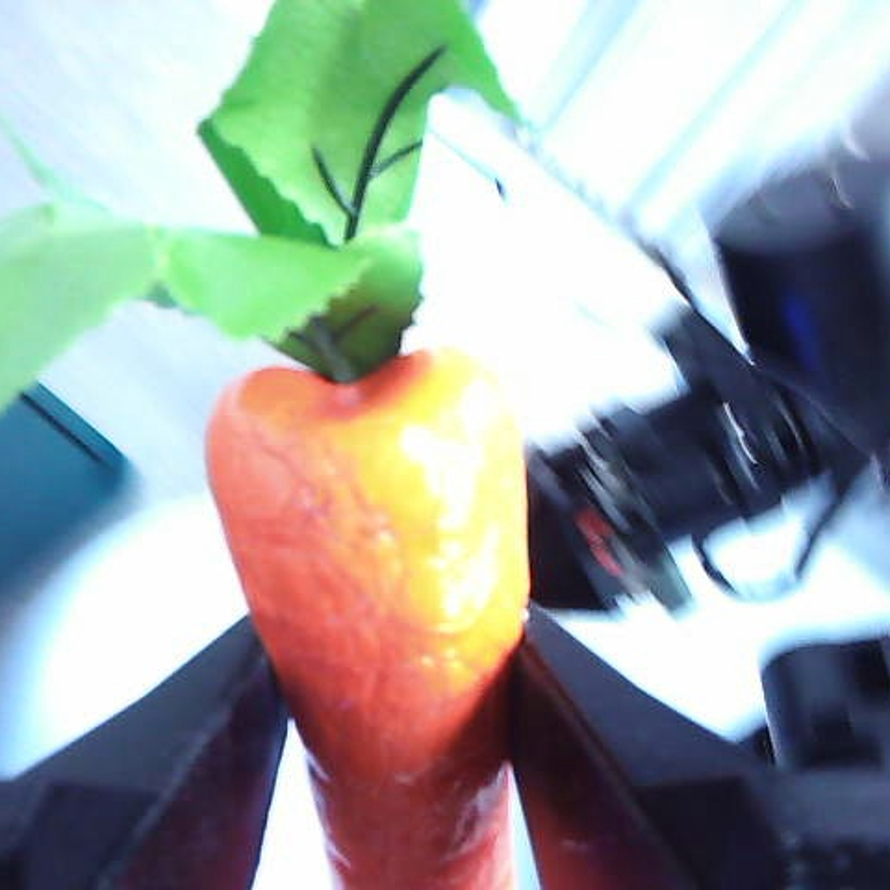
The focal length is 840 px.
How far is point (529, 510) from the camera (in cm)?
32.6
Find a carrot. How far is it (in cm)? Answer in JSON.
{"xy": [381, 577], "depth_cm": 9.2}
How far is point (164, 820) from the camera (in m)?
0.080
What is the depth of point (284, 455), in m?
0.088
